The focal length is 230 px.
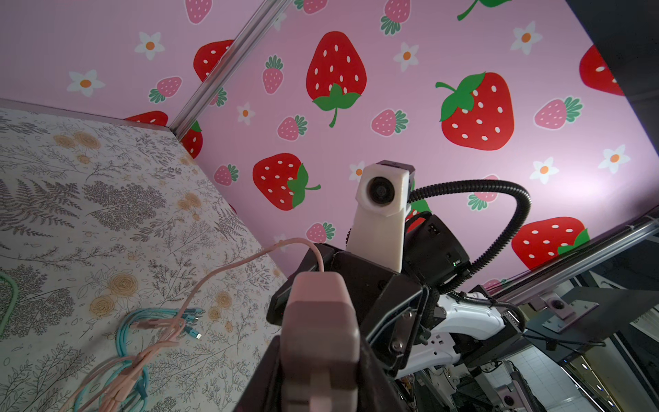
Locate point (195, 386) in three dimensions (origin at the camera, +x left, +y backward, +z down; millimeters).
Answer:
(194, -354, 250)

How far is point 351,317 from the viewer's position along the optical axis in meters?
0.079

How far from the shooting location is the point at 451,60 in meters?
0.567

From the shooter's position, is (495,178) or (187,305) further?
(495,178)

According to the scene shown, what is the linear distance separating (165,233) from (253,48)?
527mm

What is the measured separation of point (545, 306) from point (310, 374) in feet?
2.720

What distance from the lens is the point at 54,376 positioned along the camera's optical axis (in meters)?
0.253

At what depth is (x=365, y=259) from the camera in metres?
0.180

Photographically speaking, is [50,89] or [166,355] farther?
[50,89]

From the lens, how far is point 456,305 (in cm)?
33.3

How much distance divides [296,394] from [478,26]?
765 millimetres

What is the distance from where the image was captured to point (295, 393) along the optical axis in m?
0.074

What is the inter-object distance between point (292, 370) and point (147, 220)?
509 mm

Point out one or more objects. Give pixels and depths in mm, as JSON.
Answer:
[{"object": "pink wall", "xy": [588, 185], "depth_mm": 563}, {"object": "peach-pink plug", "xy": [320, 320], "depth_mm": 77}]

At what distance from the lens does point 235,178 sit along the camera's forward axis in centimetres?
74.1

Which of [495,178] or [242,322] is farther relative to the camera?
[495,178]

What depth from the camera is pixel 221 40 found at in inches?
23.72

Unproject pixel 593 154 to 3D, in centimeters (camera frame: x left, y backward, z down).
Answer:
(-65.0, -54.8, -13.3)
